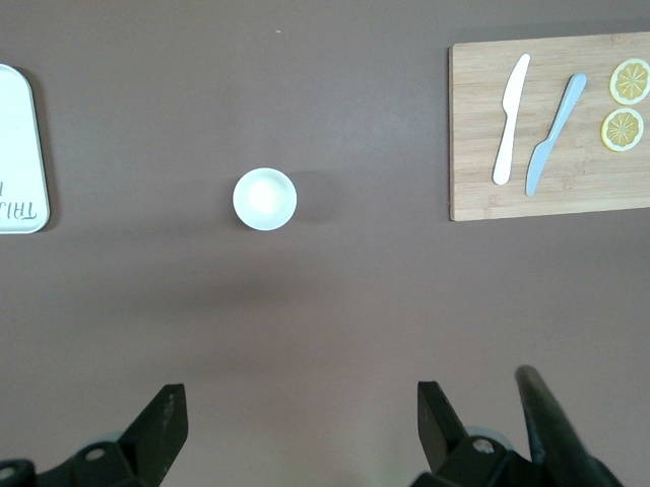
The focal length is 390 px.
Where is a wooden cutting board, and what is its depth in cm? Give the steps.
Position in the image: (587, 177)
Opposite edges: (545, 39), (555, 213)
Size in the image = sqrt((555 - 545)^2 + (213 - 39)^2) = 174 px
Physical size ≈ 23.8 cm
Distance from the camera = focal length * physical size / size in the image = 390 * 23.8 / 174 = 53.3 cm
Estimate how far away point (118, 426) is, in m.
0.616
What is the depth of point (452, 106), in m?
0.533
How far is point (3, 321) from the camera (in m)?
0.575
